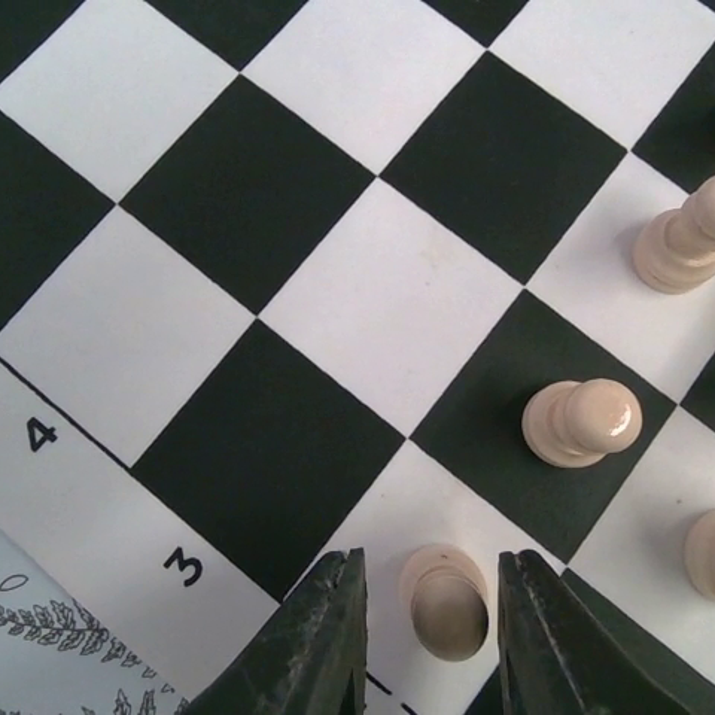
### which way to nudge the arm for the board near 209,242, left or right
The board near 209,242? left.

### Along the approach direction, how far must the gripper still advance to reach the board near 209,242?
5.2 cm along the approach axis.

